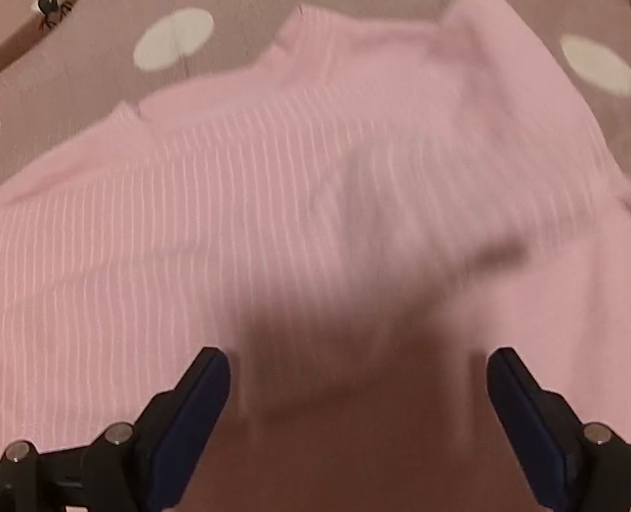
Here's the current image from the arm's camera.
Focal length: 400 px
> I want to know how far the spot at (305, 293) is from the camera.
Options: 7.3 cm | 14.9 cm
14.9 cm
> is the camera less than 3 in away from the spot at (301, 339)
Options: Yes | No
No
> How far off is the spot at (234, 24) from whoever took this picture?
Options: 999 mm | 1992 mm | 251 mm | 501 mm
251 mm
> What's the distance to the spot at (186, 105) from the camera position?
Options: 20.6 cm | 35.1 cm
20.6 cm
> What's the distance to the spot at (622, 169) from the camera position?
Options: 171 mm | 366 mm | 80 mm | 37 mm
171 mm
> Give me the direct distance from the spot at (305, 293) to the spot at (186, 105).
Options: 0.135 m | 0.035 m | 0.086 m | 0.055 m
0.135 m
